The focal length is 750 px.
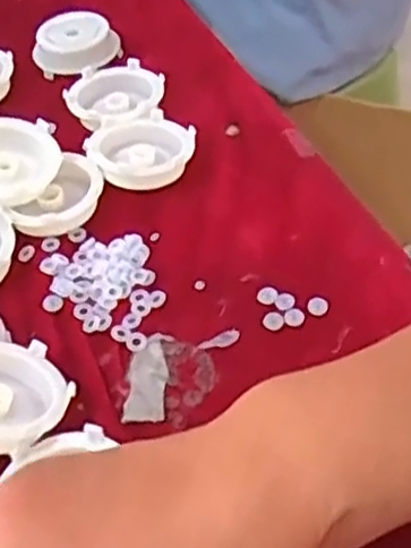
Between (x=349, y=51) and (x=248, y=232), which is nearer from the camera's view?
(x=248, y=232)

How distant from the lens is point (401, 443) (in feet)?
0.767

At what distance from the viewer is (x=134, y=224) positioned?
15.88 inches

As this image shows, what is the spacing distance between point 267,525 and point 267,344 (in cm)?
14.7

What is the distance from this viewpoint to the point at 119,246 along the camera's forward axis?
0.388 m

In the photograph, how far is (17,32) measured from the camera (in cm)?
57.0

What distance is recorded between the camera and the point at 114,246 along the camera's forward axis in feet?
1.272

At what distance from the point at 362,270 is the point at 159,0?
30.8 cm

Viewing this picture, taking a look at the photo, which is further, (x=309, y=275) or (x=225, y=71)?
(x=225, y=71)

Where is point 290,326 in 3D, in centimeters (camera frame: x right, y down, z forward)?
(4.0, 2.5, 35.3)

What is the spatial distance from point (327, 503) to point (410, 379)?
6.1cm

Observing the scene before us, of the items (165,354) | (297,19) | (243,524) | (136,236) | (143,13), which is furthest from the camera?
(297,19)

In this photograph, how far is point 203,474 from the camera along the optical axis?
0.211m

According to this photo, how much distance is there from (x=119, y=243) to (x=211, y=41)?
199 millimetres

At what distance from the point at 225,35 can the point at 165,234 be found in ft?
1.636

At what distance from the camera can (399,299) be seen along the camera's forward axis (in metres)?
0.355

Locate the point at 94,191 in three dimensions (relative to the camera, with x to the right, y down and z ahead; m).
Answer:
(-0.061, -0.045, 0.411)

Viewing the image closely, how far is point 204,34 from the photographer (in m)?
0.520

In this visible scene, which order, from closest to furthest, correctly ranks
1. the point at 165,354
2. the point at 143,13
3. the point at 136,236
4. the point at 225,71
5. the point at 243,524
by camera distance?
the point at 243,524, the point at 165,354, the point at 136,236, the point at 225,71, the point at 143,13

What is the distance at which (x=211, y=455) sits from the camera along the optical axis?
0.216m

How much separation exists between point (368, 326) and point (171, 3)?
0.328 m

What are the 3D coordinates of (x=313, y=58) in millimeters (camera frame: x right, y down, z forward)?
(120, -239, 818)

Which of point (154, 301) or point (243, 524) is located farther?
point (154, 301)
